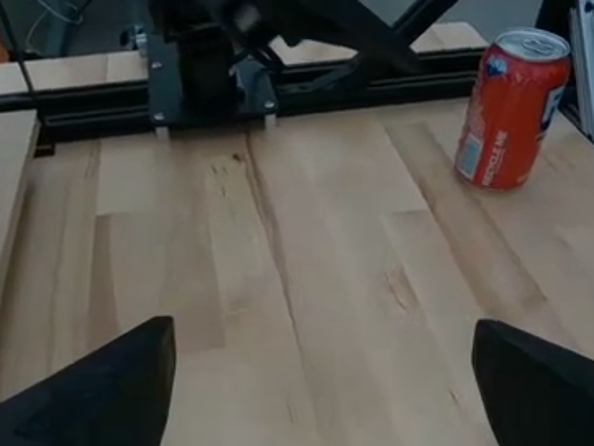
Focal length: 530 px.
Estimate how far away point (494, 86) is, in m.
0.40
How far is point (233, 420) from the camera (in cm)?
31.8
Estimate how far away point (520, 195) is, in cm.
46.2
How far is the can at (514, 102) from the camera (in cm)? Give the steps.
Actual span ≈ 12.6 cm
Endpoints: (491, 187), (535, 29)
Apparent span = √((535 - 491)² + (187 - 29)²) = 164 px
Distance from the camera = focal length · actual span / apparent span = 530 · 12.6 / 164 = 40.7 cm
